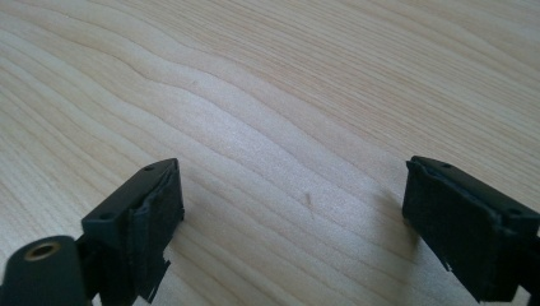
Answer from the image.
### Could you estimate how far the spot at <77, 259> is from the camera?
5.2 cm

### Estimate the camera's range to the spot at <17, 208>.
10.4 cm

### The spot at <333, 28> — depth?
15.3 cm

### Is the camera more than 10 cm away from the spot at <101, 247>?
no

